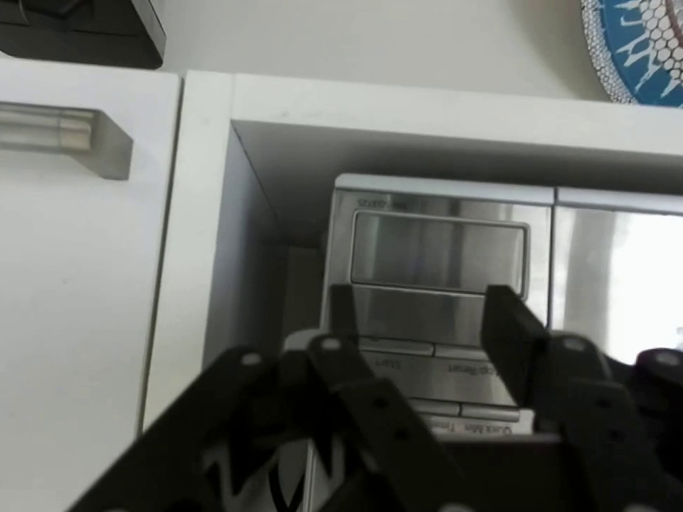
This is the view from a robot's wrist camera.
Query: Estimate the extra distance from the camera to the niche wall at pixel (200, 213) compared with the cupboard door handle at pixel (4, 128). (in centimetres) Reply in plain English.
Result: Approximately 3.2 cm.
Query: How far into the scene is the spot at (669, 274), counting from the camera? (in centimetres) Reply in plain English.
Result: The depth is 21.0 cm.
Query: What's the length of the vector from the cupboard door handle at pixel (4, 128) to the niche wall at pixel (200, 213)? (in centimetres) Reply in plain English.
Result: I'd say 6.8 cm.
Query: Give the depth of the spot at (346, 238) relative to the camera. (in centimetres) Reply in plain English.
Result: It's 20.7 cm away.
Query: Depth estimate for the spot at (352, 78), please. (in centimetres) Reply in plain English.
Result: 57.1 cm or so.
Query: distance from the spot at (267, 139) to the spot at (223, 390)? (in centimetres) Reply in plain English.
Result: About 13.8 cm.
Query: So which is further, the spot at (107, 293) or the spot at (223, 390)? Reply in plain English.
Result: The farther one is the spot at (107, 293).
